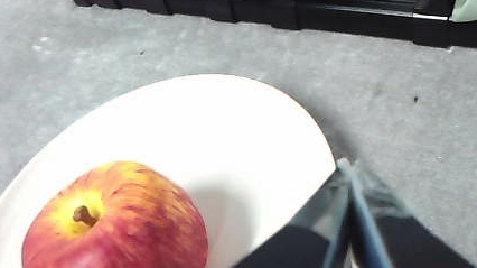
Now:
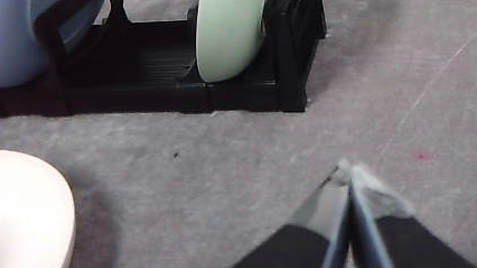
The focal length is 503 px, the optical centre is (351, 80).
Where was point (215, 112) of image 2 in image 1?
[452, 48]
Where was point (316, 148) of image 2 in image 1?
out of view
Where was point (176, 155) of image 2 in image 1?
[416, 99]
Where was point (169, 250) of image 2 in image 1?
[426, 221]
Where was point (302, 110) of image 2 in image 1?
out of view
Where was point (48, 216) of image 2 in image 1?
[307, 166]
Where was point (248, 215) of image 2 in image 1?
out of view
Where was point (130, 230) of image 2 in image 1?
hidden
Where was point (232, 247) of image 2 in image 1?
out of view
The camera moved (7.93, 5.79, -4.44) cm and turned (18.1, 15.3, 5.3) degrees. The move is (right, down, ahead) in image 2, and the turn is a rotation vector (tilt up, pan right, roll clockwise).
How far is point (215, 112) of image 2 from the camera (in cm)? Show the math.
In image 1: (452, 48)
Lens distortion: small
Corrected for the turn = (452, 48) rotated by (-18.1, -15.3, -5.3) degrees = (320, 206)
Disparity in x = 320 - 215 = 105 px
Pixels from centre = 320 - 351 = -31 px
Depth = (focal length * move right - pixels from centre * move ahead) / disparity = (503 * 7.93 - (-31) * (-4.44)) / 105 = (3988.79 - 137.64) / 105 = 3851.15 / 105 = 36.7 cm
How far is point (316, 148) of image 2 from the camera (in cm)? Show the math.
In image 1: out of view, so can't triangulate
Depth by eye: about 32.3 cm
